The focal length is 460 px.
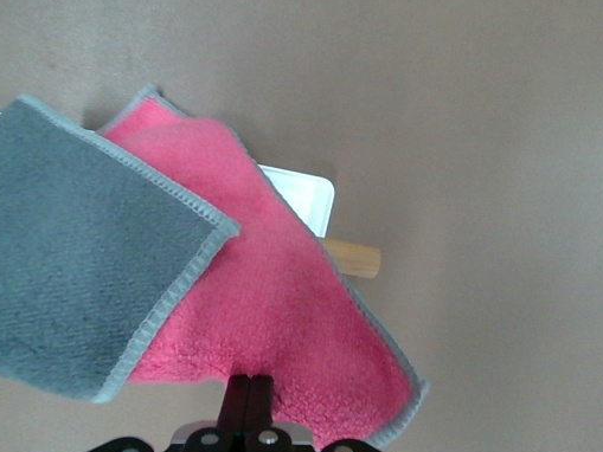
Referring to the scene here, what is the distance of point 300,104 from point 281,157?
0.04 metres

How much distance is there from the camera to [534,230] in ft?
1.14

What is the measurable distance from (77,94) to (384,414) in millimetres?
243

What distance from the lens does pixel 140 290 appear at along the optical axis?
148mm

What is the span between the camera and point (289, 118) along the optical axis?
11.66 inches

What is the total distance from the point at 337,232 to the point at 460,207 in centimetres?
9.2

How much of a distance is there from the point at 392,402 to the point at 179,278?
3.27 inches

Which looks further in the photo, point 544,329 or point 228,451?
point 544,329

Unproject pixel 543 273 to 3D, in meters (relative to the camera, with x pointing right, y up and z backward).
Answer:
(0.184, -0.037, -0.357)

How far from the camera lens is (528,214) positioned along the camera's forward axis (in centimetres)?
34.4

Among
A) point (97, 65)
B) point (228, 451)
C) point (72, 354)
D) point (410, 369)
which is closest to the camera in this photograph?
point (228, 451)

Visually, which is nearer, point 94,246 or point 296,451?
point 296,451

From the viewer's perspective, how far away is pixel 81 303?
0.14 m

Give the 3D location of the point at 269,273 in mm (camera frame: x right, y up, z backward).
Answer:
(-12, -17, -164)

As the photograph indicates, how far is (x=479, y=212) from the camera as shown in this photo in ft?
1.10

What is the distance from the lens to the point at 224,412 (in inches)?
5.25

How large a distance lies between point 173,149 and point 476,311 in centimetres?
26.1

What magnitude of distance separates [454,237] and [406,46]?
136 mm

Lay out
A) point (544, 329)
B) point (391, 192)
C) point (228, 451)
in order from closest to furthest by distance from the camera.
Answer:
point (228, 451) < point (391, 192) < point (544, 329)

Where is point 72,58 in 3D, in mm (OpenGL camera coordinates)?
(-135, 99, -263)

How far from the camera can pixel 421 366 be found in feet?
1.15

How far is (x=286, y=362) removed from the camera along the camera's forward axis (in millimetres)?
152

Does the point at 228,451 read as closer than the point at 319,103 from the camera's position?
Yes
